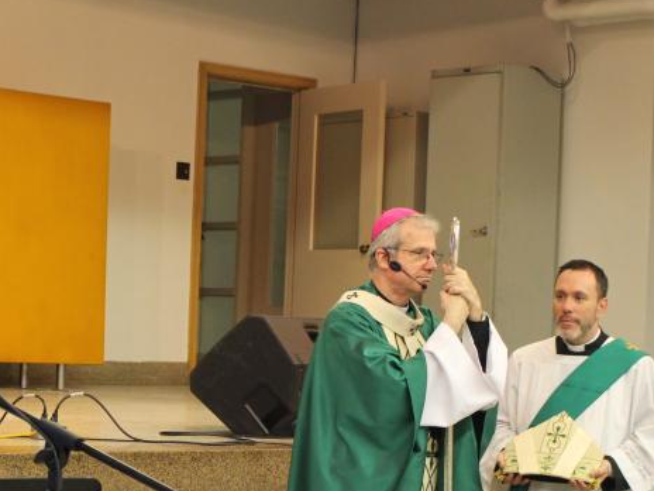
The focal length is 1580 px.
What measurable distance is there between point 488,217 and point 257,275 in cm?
229

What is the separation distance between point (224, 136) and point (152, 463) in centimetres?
619

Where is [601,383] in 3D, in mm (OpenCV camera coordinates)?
(871, 439, 5106)

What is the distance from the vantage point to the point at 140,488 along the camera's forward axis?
5484 millimetres

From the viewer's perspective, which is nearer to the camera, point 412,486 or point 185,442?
point 412,486

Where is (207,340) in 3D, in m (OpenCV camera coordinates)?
(-0.86, 0.69, 11.39)

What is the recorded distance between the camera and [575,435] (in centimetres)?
491

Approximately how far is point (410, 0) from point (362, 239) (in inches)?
70.2

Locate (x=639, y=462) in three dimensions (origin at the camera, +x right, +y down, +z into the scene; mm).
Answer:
(978, 680, 5035)

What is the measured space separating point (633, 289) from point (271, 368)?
11.8 feet

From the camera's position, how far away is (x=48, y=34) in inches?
374

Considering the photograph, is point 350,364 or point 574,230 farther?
point 574,230

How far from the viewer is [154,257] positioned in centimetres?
1005

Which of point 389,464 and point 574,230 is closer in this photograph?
point 389,464

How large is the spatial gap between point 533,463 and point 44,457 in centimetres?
264

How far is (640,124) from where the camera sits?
30.7ft

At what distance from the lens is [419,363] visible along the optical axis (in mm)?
4316

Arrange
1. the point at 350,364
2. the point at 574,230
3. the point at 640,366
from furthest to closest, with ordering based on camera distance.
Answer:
the point at 574,230
the point at 640,366
the point at 350,364

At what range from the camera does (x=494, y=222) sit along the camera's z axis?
31.4ft

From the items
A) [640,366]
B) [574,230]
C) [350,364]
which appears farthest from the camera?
[574,230]

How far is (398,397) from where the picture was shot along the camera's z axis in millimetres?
4333

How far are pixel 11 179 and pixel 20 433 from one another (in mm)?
3221

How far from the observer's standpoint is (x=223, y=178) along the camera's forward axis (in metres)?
11.4
